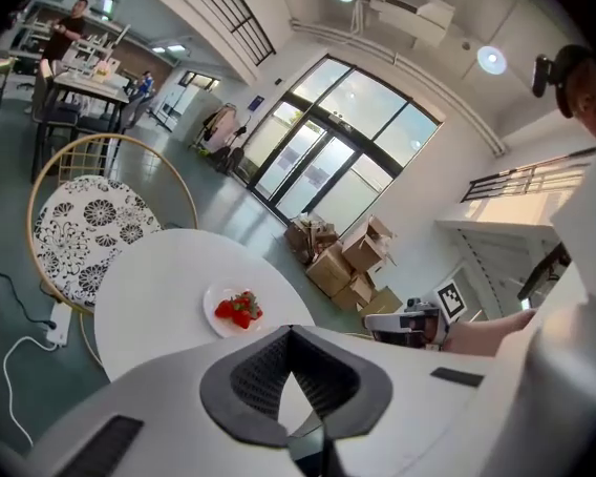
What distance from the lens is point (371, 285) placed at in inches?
94.07

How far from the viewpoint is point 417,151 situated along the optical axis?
9.529 ft

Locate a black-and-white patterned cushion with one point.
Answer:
(87, 228)

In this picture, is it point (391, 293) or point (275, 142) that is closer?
point (391, 293)

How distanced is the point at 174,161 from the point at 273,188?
89.04 inches

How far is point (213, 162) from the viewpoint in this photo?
341.0cm

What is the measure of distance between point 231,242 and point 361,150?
3.78 m

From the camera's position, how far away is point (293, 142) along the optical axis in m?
3.60

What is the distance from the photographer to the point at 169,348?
0.501 feet

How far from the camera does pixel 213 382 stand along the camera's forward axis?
39 mm

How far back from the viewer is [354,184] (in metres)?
3.38

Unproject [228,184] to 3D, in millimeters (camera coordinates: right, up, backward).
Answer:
(-1558, 1242, -3310)

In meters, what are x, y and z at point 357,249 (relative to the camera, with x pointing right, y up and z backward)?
(0.914, -0.164, -2.374)

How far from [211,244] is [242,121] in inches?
167.91

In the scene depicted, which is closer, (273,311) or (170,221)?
(273,311)

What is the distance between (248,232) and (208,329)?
2333 millimetres

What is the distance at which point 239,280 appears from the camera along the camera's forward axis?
37.9 cm

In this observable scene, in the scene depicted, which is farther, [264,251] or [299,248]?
[299,248]

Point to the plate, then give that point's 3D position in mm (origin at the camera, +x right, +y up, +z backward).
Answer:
[210, 308], at (-165, -131, -257)
